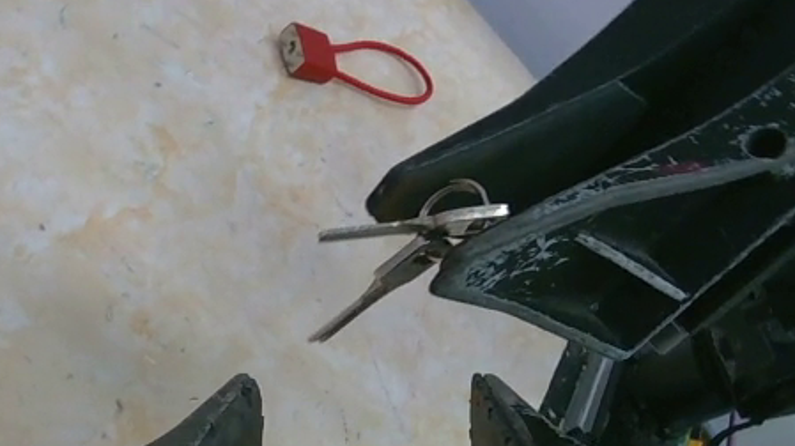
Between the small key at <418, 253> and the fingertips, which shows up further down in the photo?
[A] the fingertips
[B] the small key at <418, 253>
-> A
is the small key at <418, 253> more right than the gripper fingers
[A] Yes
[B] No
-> A
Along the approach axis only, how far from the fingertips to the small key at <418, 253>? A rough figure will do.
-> 1 inch
